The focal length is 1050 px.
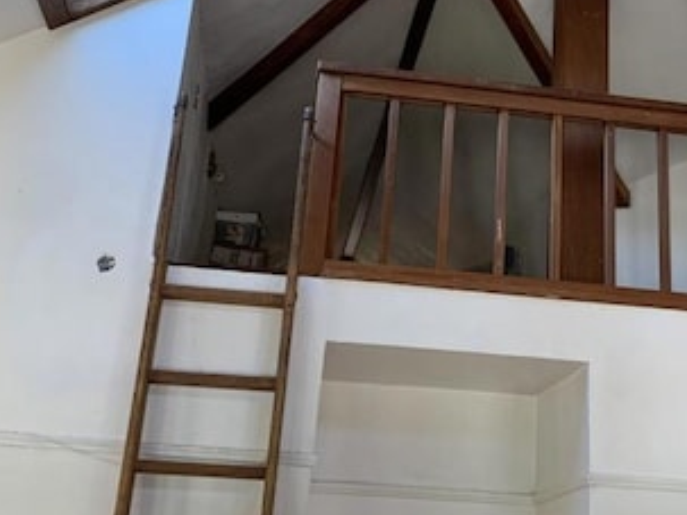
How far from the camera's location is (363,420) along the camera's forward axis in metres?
4.54

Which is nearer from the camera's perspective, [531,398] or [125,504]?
[125,504]

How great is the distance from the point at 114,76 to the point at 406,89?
3.65ft

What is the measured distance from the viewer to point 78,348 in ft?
12.3

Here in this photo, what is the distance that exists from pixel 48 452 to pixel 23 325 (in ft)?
1.46

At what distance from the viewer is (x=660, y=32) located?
18.0 feet

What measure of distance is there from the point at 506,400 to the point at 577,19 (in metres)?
1.88

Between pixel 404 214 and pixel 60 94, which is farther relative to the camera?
pixel 404 214

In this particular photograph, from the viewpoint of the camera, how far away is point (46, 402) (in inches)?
145

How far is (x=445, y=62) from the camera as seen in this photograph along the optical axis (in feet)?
21.0

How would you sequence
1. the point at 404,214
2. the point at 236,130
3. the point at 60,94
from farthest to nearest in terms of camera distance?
1. the point at 404,214
2. the point at 236,130
3. the point at 60,94

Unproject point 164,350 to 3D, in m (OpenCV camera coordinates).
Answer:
(-0.60, 0.31, 3.72)

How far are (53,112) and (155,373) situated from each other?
1.11 meters

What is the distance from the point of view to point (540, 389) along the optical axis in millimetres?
4353

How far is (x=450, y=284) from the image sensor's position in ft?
12.6

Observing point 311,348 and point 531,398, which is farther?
point 531,398

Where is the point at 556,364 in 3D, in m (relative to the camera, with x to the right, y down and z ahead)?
(0.78, 0.39, 3.84)

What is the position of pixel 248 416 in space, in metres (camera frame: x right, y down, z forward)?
(-0.31, 0.53, 3.66)

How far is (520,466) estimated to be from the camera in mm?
4536

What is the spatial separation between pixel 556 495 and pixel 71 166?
222 centimetres

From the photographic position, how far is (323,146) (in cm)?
395

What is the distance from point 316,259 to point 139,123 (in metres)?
0.88

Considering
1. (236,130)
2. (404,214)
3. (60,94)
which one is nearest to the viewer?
(60,94)
